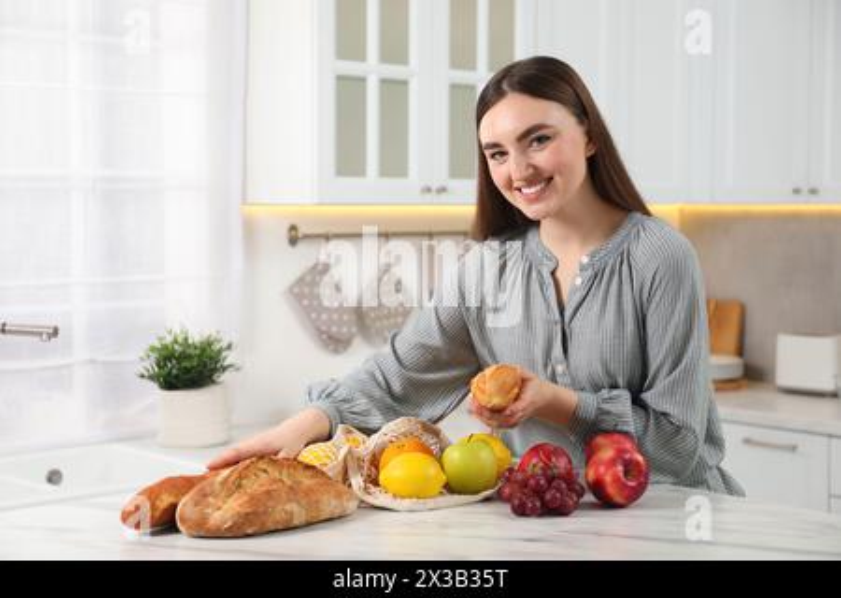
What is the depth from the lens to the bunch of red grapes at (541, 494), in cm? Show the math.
Edge pixels: (499, 493), (584, 490)
True size across the line of sight ≈ 11.6 cm
Size in the image = sqrt((584 - 499)^2 + (493 - 490)^2) = 85 px
Focal length ≈ 1310 px
Depth = focal length * true size / size in the image = 1310 * 11.6 / 85 = 178.8 cm
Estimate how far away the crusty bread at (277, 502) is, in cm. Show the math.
Edge pixels: (175, 522), (352, 490)
True size across the line of sight ≈ 22.9 cm
Size in the image = sqrt((352 - 175)^2 + (522 - 490)^2) = 180 px
Depth = focal length * true size / size in the image = 1310 * 22.9 / 180 = 166.7 cm
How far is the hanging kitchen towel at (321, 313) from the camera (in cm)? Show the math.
Edge pixels: (302, 271), (349, 347)
True size across the line of sight ≈ 26.1 cm
Size in the image = sqrt((349 - 302)^2 + (347 - 271)^2) = 89 px
Depth = focal length * true size / size in the image = 1310 * 26.1 / 89 = 384.2 cm
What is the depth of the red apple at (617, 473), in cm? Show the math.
Edge pixels: (585, 477), (648, 477)
True size across the line of sight ≈ 8.9 cm
Size in the image = 648 - 585 = 63 px
Depth = focal length * true size / size in the image = 1310 * 8.9 / 63 = 185.1 cm
